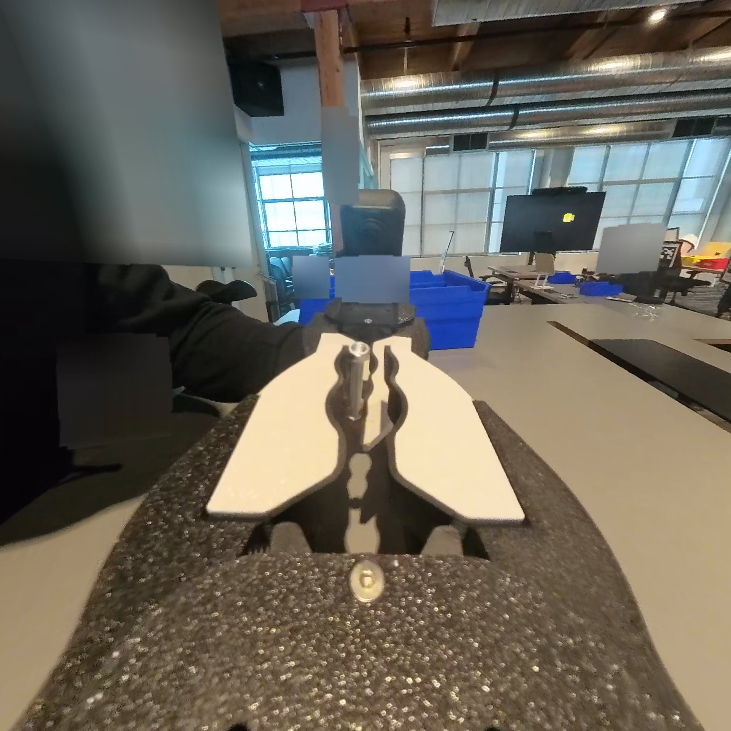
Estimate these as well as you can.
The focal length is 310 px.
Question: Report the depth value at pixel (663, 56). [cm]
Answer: Roughly 340.0 cm.

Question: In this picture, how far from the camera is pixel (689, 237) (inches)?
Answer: Roughly 174.9 in.

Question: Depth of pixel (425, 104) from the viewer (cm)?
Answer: Roughly 392.2 cm.

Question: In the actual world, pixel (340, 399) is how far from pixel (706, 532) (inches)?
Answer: Roughly 10.0 in.

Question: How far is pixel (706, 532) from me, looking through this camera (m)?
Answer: Roughly 0.190 m.

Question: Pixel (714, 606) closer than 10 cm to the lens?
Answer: No.

